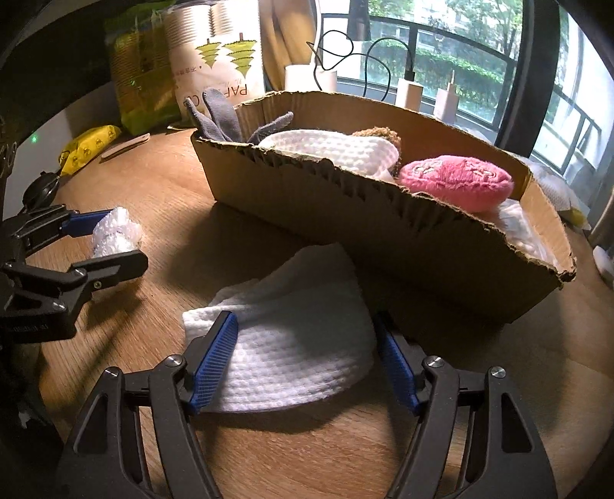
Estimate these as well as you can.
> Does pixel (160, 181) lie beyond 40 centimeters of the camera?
no
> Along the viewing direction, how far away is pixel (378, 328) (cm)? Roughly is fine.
around 11 centimeters
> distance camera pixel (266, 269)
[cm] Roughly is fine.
around 15 centimeters
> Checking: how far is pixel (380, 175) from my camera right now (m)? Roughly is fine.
around 0.11 meters
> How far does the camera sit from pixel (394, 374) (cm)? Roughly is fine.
around 8 centimeters
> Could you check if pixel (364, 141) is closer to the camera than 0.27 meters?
yes
